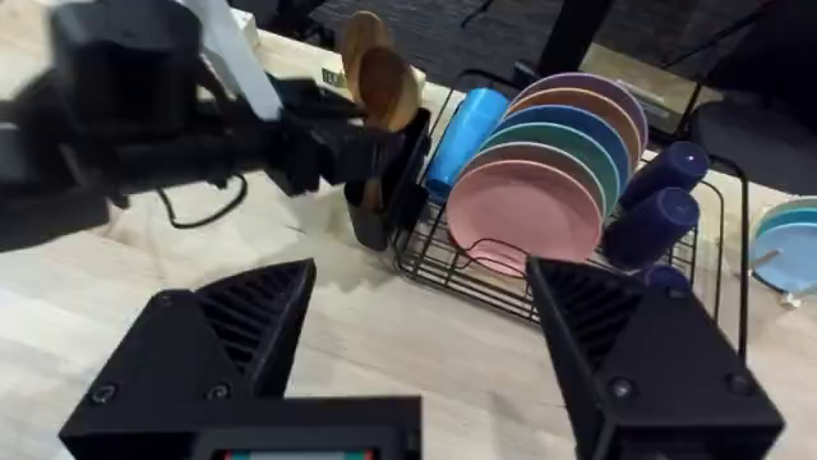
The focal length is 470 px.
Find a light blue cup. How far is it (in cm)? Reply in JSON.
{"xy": [478, 115], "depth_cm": 60.6}
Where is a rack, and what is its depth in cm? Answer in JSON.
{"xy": [435, 263], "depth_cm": 59.9}
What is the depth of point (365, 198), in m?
0.53
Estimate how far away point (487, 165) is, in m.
0.50
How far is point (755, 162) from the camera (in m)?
1.30
